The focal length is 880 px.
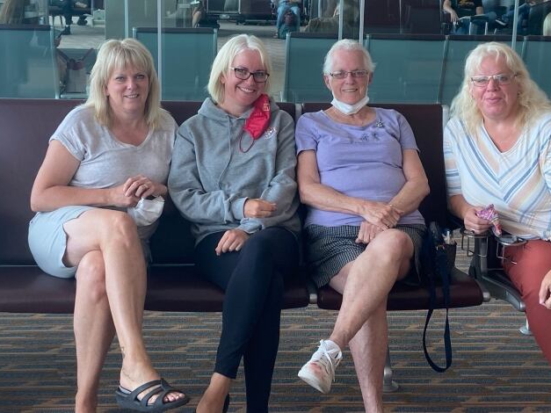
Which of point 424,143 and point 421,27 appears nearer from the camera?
point 424,143

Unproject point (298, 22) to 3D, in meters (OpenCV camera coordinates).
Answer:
(0.18, -1.47, 7.01)

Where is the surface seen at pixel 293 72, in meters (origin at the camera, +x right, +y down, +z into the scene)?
(0.14, -1.04, 6.79)

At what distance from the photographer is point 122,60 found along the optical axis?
9.97 ft

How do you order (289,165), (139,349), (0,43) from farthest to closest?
(0,43), (289,165), (139,349)

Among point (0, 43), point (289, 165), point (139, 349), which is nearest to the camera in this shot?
point (139, 349)

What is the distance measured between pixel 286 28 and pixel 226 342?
14.9ft

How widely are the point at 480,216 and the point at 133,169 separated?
3.98 feet

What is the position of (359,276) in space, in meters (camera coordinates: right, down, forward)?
(0.27, 0.22, 2.76)

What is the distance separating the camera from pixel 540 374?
3.36m

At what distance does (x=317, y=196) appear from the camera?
3.09 metres

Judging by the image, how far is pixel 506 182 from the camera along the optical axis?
3028mm

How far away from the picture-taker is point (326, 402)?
123 inches

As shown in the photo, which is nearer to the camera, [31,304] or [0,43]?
[31,304]

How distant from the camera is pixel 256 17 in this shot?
6834mm

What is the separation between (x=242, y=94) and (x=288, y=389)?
3.58ft

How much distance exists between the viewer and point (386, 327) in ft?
9.28

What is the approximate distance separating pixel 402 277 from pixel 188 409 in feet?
2.86

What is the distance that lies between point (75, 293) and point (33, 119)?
82 cm

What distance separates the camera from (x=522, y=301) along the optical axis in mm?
2842

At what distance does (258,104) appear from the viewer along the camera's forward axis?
3.21m

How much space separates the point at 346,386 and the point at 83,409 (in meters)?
0.99

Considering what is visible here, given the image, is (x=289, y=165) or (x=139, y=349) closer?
(x=139, y=349)
